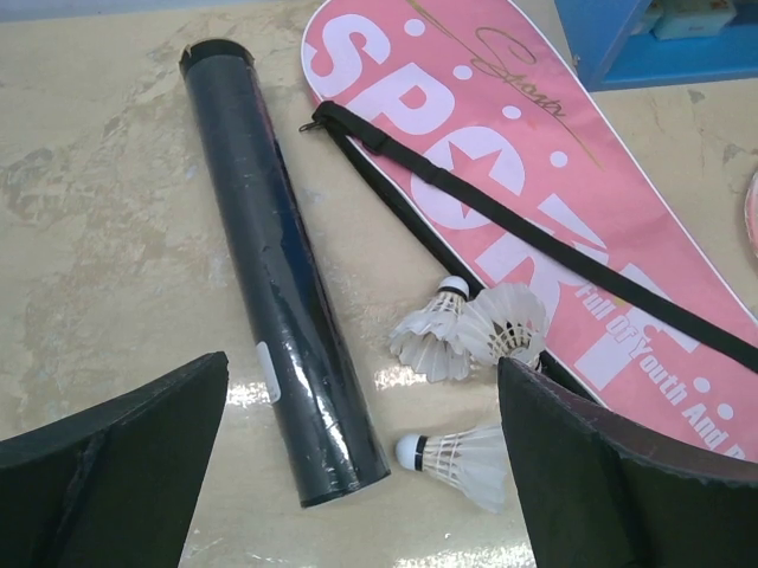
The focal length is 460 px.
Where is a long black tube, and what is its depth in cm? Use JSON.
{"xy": [278, 308], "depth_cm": 33.4}
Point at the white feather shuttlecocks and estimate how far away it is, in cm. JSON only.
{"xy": [474, 333], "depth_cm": 33.7}
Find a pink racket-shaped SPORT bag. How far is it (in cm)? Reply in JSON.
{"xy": [509, 166], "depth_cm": 41.3}
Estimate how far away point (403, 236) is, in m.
0.42
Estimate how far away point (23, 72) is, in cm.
46.4
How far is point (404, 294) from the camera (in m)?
0.40
